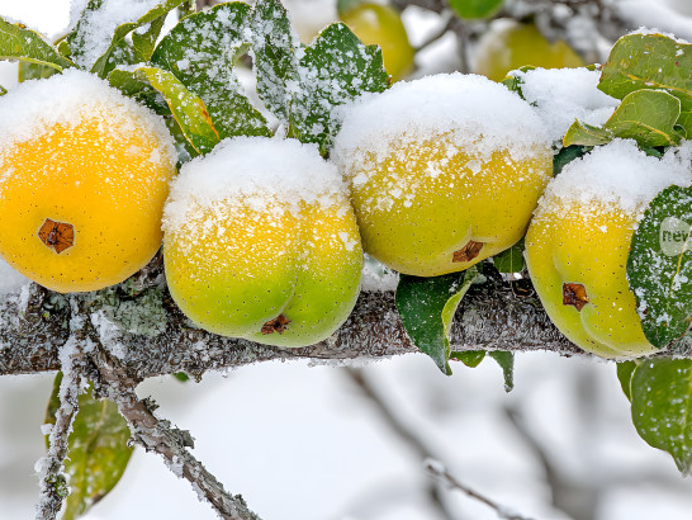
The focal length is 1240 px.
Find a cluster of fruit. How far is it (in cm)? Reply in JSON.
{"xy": [398, 207], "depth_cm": 38.4}
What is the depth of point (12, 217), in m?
0.365
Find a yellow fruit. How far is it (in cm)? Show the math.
Location: (69, 180)
Opposite edges: (31, 81), (112, 284)
Apparent span = √((112 - 31)² + (284 - 81)²) = 219 px
True span ≈ 6.5 cm
Distance from the camera = focal length × true span / apparent span = 1240 × 6.5 / 219 = 36.8 cm
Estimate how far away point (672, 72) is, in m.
0.383
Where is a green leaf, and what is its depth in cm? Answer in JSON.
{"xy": [683, 85], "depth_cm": 38.5}
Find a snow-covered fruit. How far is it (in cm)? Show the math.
Location: (441, 170)
Opposite edges: (352, 203), (545, 135)
Apparent span = √((545 - 352)² + (203 - 135)²) = 205 px
True span ≈ 6.4 cm
Distance from the camera = focal length × true span / apparent span = 1240 × 6.4 / 205 = 38.7 cm
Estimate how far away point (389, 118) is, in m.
0.389
